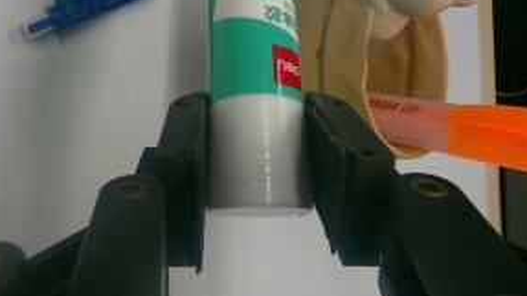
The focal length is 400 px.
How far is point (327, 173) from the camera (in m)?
0.07
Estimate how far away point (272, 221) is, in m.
0.21
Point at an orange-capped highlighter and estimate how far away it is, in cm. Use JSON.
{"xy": [524, 138], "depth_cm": 13.3}
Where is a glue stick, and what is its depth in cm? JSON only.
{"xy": [256, 160], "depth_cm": 7.7}
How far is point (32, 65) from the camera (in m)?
0.15
